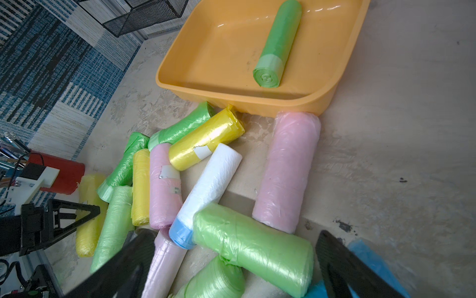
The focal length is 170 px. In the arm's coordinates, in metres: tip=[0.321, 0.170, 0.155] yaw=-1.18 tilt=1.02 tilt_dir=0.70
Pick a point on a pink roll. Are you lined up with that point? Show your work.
Pink roll: at (285, 170)
Going straight down, the gripper lands at: (277, 243)
Gap right in the picture ≈ 0.018 m
Gap up in the picture ≈ 0.070 m
Picture right, in the arm's axes = (cos(yaw), sin(yaw)) = (cos(-1.18), sin(-1.18)) = (0.381, -0.925)
Picture up, in the arm's axes = (-sin(yaw), cos(yaw)) = (0.925, 0.381)
Move = gap right · picture right + gap up · picture up = 0.018 · (0.381, -0.925) + 0.070 · (0.925, 0.381) = (0.072, 0.010) m
Target = tip + move = (0.321, 0.170) + (0.072, 0.010) = (0.393, 0.180) m
Distance to move = √(0.072² + 0.010²) = 0.073 m
Lined up (within 0.02 m)? 0.073 ≥ 0.02, so no
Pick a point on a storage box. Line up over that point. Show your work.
Storage box: at (219, 51)
Going straight down, the gripper lands at: (277, 243)
Gap right in the picture ≈ -0.102 m
Gap up in the picture ≈ 0.372 m
Picture right, in the arm's axes = (cos(yaw), sin(yaw)) = (cos(-1.18), sin(-1.18)) = (0.381, -0.925)
Picture up, in the arm's axes = (-sin(yaw), cos(yaw)) = (0.925, 0.381)
Move = gap right · picture right + gap up · picture up = -0.102 · (0.381, -0.925) + 0.372 · (0.925, 0.381) = (0.305, 0.236) m
Target = tip + move = (0.321, 0.170) + (0.305, 0.236) = (0.626, 0.406) m
Distance to move = √(0.305² + 0.236²) = 0.386 m
Lined up already (within 0.02 m)? 0.386 ≥ 0.02, so no
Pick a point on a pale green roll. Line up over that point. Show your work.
Pale green roll: at (252, 247)
Going straight down, the gripper lands at: (277, 243)
Gap right in the picture ≈ -0.027 m
Gap up in the picture ≈ -0.004 m
Picture right, in the arm's axes = (cos(yaw), sin(yaw)) = (cos(-1.18), sin(-1.18)) = (0.381, -0.925)
Picture up, in the arm's axes = (-sin(yaw), cos(yaw)) = (0.925, 0.381)
Move = gap right · picture right + gap up · picture up = -0.027 · (0.381, -0.925) + (-0.004) · (0.925, 0.381) = (-0.014, 0.023) m
Target = tip + move = (0.321, 0.170) + (-0.014, 0.023) = (0.307, 0.193) m
Distance to move = √((-0.014)² + 0.023²) = 0.027 m
Lined up already (within 0.02 m)? 0.027 ≥ 0.02, so no
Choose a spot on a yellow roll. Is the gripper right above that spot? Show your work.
Yellow roll: at (90, 185)
Going straight down, the gripper lands at: (277, 243)
Gap right in the picture ≈ -0.421 m
Gap up in the picture ≈ 0.103 m
Picture right, in the arm's axes = (cos(yaw), sin(yaw)) = (cos(-1.18), sin(-1.18)) = (0.381, -0.925)
Picture up, in the arm's axes = (-sin(yaw), cos(yaw)) = (0.925, 0.381)
Move = gap right · picture right + gap up · picture up = -0.421 · (0.381, -0.925) + 0.103 · (0.925, 0.381) = (-0.065, 0.429) m
Target = tip + move = (0.321, 0.170) + (-0.065, 0.429) = (0.256, 0.599) m
Distance to move = √((-0.065)² + 0.429²) = 0.434 m
Lined up (within 0.02 m)? 0.434 ≥ 0.02, so no
